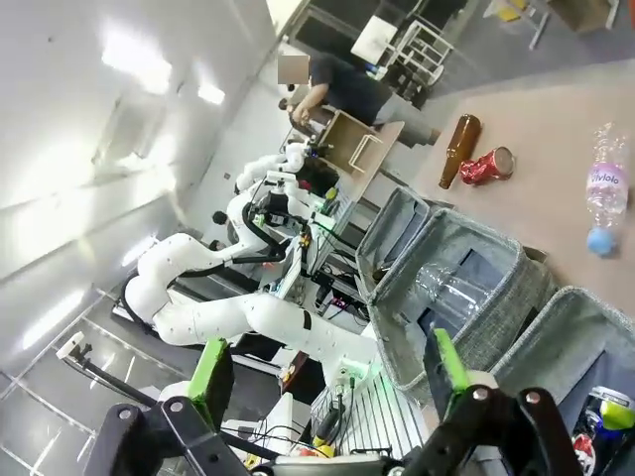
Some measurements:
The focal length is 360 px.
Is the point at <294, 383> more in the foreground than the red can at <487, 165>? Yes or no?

No.

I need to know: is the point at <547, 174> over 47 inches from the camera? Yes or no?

No.

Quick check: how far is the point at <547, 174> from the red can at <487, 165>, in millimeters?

~128 millimeters

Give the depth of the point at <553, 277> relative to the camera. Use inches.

Roughly 15.2 inches.

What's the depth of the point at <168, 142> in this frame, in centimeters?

I'd say 369.6 centimeters.

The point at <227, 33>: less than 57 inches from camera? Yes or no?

No.

